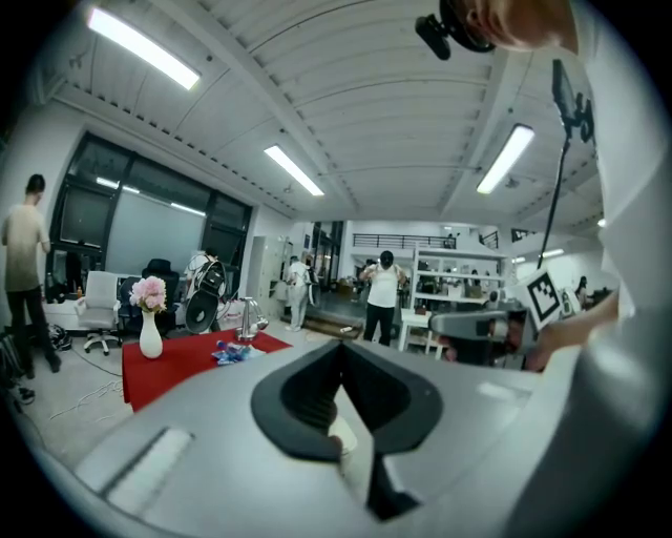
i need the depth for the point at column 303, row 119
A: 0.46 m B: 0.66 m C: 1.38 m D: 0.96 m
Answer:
C
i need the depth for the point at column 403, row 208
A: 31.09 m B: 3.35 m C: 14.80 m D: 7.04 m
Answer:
B
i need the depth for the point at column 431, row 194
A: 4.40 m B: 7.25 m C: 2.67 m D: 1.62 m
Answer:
C
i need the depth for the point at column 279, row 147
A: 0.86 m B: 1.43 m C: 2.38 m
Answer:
B
